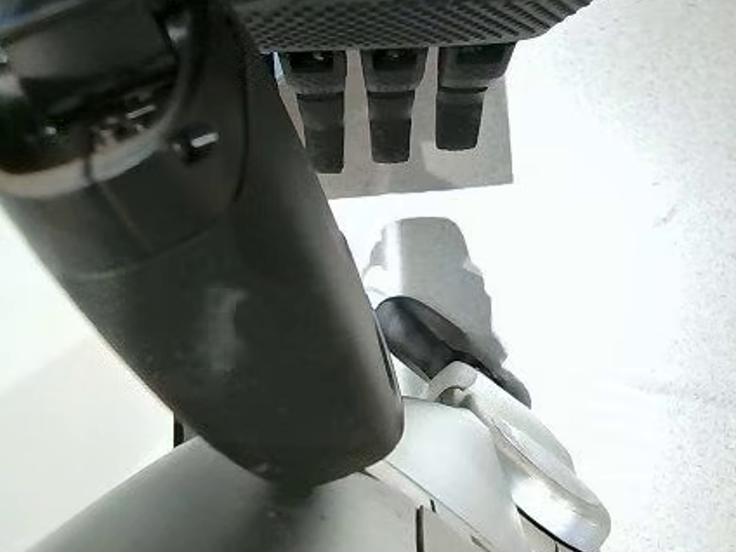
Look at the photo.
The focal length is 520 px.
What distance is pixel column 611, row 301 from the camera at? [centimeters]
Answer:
About 62.9 centimeters from the camera.
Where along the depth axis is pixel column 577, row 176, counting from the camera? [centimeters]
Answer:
Roughly 63.9 centimeters from the viewpoint.
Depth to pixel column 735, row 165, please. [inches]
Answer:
I'd say 23.7 inches.
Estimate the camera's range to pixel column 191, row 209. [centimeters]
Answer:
About 5.3 centimeters.
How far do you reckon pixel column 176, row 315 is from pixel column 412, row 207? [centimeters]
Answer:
Just about 63.2 centimeters.
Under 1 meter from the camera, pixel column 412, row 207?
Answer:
Yes.
